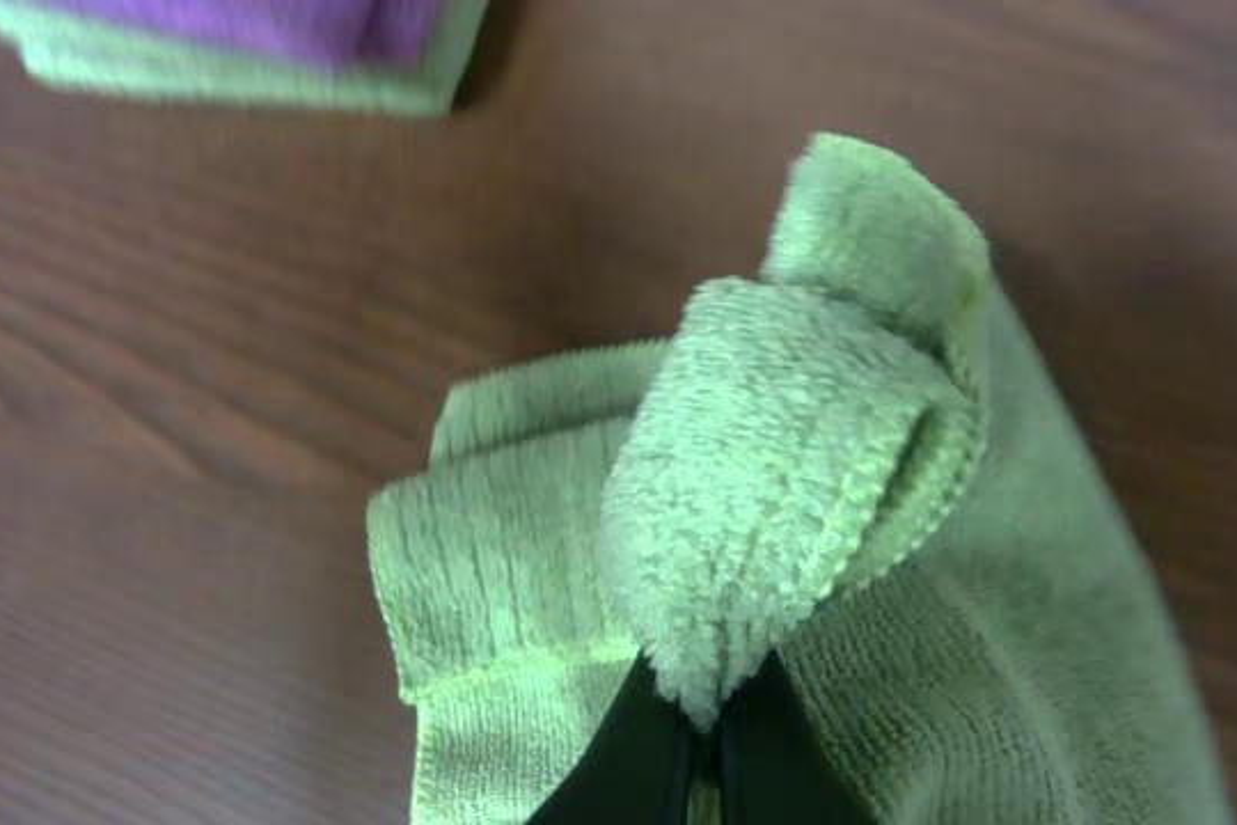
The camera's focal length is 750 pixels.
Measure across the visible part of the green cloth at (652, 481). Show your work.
Real size ≈ 18.2 cm
Endpoints: (402, 481), (1100, 481)
Apparent size = 1100 − 402 = 698 px
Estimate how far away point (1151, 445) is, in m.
0.197
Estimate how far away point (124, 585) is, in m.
0.205
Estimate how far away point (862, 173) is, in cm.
9.7
